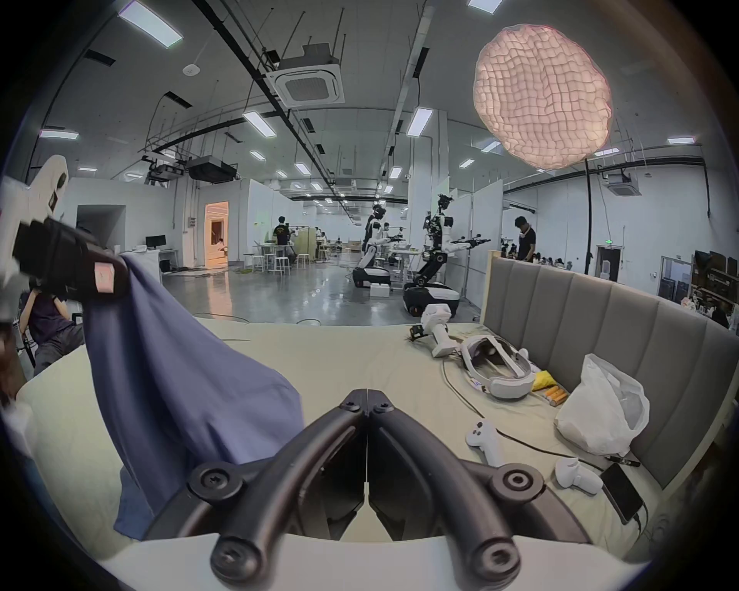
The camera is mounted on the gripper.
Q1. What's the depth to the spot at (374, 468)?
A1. 0.08 m

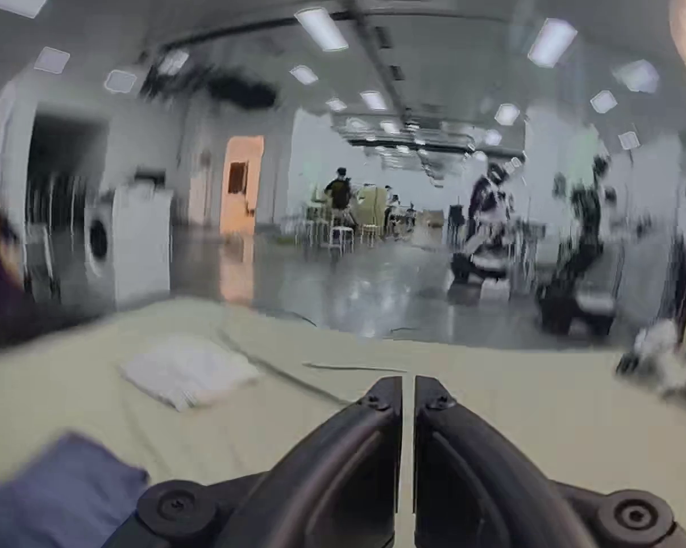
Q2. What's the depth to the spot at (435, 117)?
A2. 5.48 m

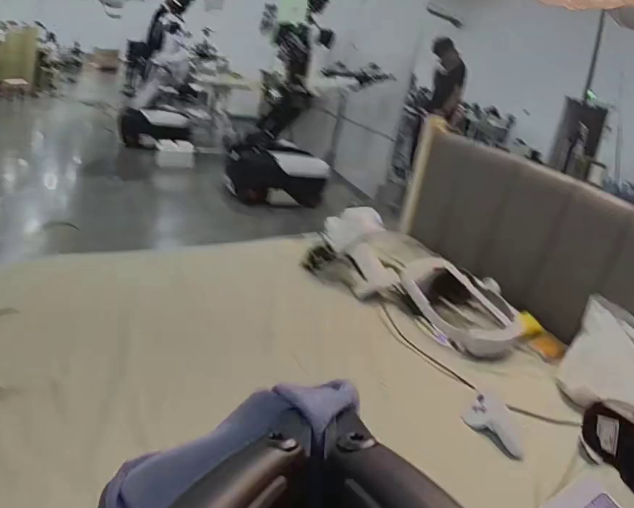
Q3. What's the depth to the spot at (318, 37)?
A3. 2.27 m

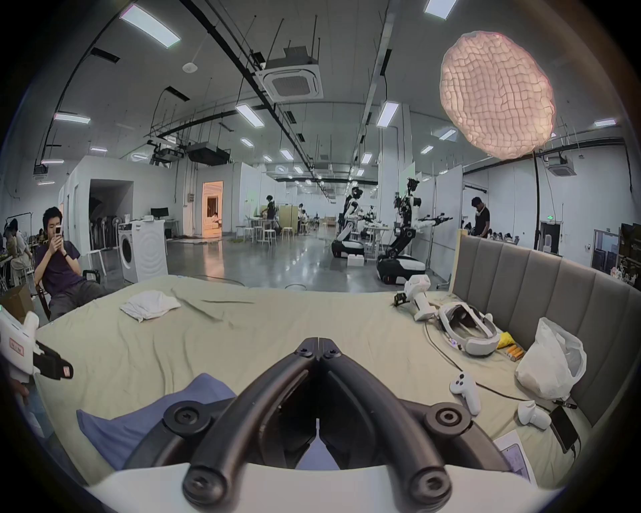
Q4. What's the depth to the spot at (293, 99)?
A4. 2.81 m

